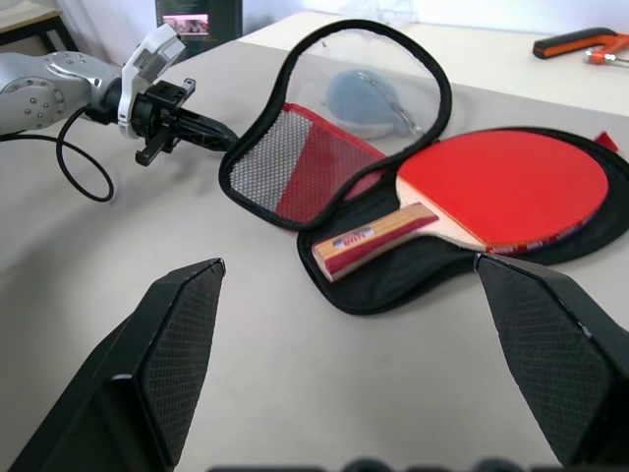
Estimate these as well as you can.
Depth ordering question: the spot at (305, 158) in front of the spot at (339, 279) relative to the camera? no
Please report the distance between the lens and the red panel seen at (314, 156). [mm] Answer in a sentence. It's 367 mm away.
So how far away from us is the spot at (60, 88) in this picture (mm)? Tell me briefly. About 354 mm.
Given the spot at (205, 127) and the spot at (432, 181), return the one farther from the camera. Answer in a sentence. It would be the spot at (205, 127).
Estimate depth: the spot at (293, 173). [mm] Tell me briefly. Depth: 359 mm.
Estimate the distance between the camera and the spot at (15, 265). [mm] Tell me briefly. 364 mm from the camera.
